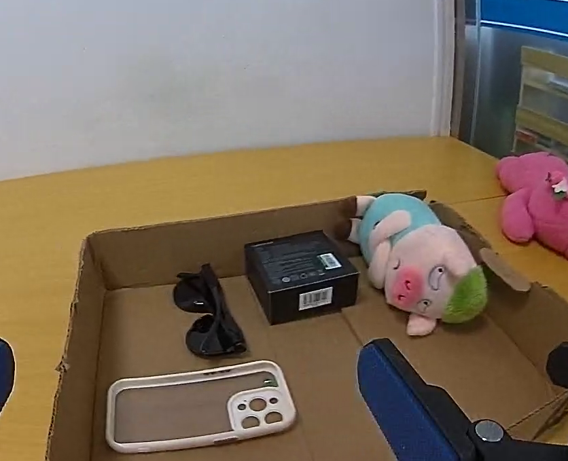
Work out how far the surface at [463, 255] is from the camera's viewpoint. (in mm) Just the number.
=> 397
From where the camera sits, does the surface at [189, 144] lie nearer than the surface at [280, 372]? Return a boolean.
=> false
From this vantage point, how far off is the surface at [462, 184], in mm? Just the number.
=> 814
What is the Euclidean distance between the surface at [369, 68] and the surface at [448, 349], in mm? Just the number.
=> 800
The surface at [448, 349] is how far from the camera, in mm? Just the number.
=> 393
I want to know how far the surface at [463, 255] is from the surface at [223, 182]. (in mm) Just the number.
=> 499
